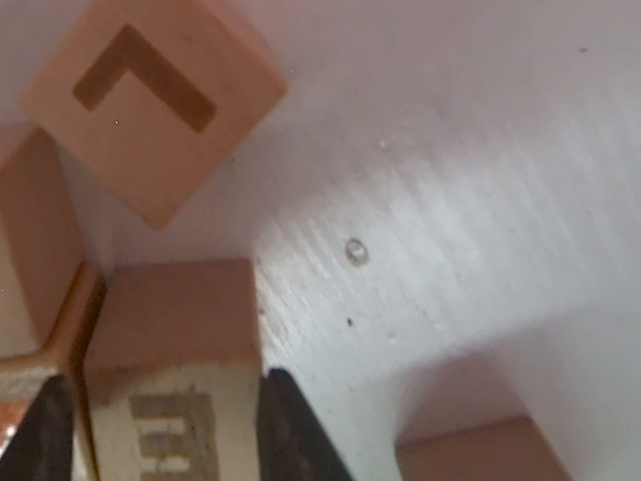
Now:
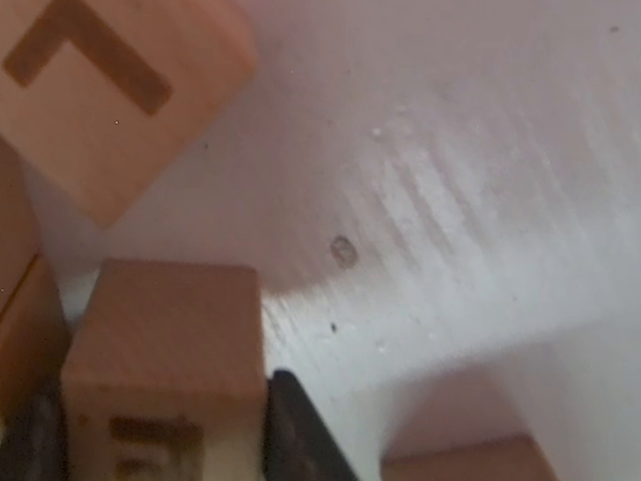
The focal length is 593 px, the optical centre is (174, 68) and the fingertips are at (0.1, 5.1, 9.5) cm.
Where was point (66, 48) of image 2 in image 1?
[127, 76]
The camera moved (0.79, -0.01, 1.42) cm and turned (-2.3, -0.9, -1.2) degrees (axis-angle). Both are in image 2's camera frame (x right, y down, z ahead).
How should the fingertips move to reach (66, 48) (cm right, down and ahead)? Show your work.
In image 1: (127, 76)
Lens distortion: small
With the camera's turn undone = (127, 76) rotated by (2.3, 0.9, 1.2) degrees = (136, 51)
Disparity in x = 136 − 66 = 70 px
Pixels from centre = 136 − 174 = -38 px
Depth = (focal length × move right − pixels from centre × move ahead) ÷ disparity = (593 × 0.79 − (-38) × 1.42) ÷ 70 = (468.47 − (-53.96)) ÷ 70 = 522.43 ÷ 70 = 7.5 cm
Right of the camera = (x − centre x) × depth ÷ focal length = (66 − 174) × 7.5 ÷ 593 = -1.4 cm
Down from the camera = (y − centre y) × depth ÷ focal length = (48 − 68) × 7.5 ÷ 593 = -0.3 cm
Offset = (right, down, depth) − fingertips = (-1.4, -0.3, 7.5) − (0.1, 5.1, 9.5) = (-1.5, -5.4, -2.0) cm
Between the fingers? no
